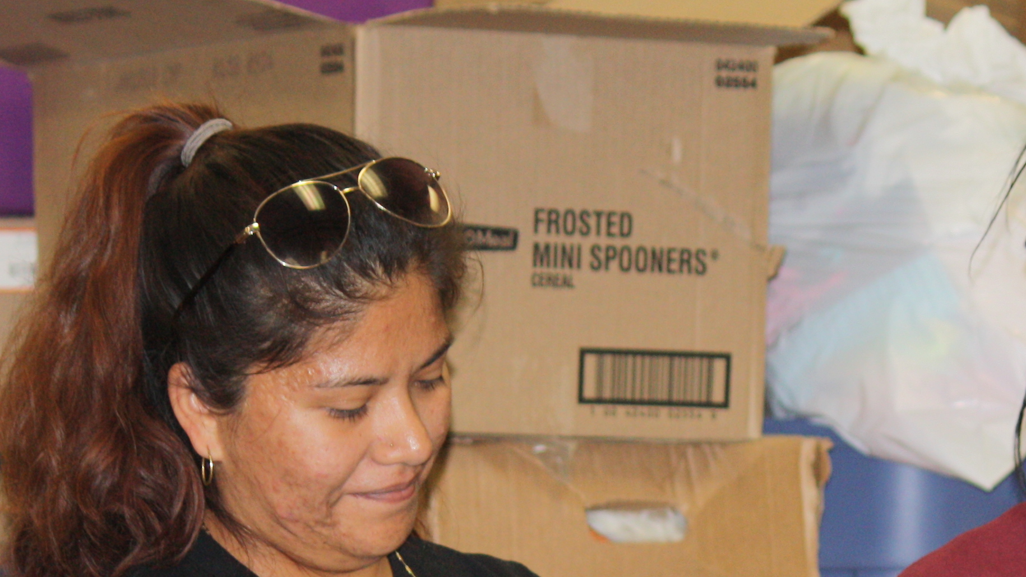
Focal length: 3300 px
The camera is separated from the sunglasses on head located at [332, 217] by 2.12 m.
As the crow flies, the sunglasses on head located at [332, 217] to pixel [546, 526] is 0.81 m.
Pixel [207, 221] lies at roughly 2.13 m from the camera.
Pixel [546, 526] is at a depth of 2.92 m.
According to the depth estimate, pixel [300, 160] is 2.15 m from the camera.
